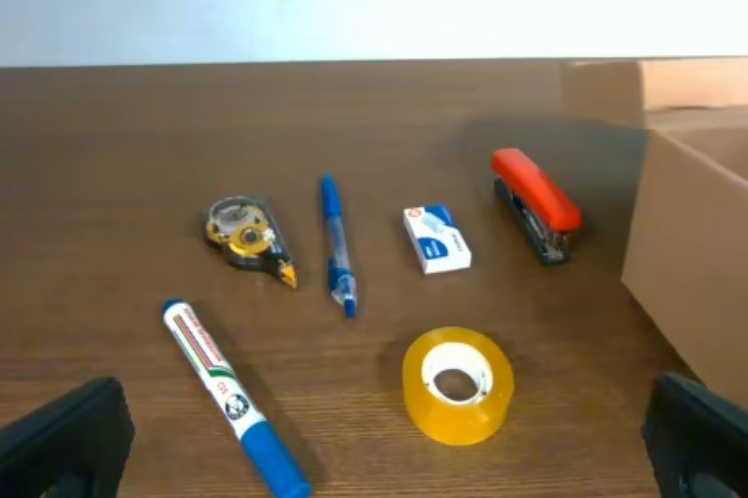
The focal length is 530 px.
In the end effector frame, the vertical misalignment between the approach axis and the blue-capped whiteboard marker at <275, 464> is 12.6 centimetres down.
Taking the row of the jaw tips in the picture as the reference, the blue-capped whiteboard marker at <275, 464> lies below it.
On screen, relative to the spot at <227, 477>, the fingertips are higher.
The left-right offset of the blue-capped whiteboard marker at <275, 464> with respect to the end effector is 5.1 centimetres to the left.
